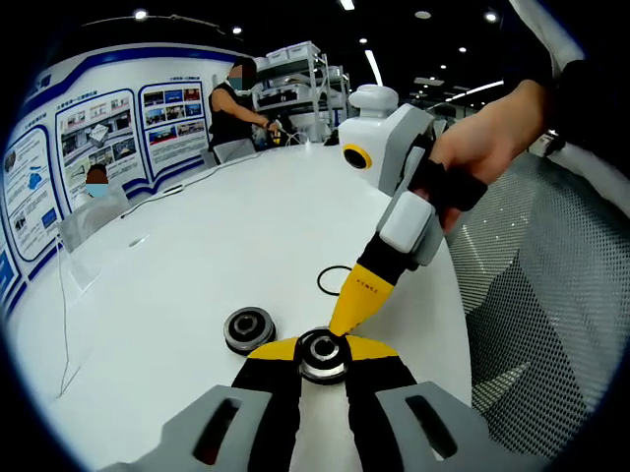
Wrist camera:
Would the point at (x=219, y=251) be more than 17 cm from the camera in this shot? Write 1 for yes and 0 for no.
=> 1
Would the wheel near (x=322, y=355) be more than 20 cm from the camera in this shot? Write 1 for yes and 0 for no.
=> 0
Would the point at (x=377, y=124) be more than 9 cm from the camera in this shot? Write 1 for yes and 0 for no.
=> 1
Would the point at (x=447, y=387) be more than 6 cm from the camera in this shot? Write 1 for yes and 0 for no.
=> 1
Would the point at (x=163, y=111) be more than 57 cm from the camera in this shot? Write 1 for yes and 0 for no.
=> 1
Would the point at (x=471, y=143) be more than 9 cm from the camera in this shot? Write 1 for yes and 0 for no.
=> 1
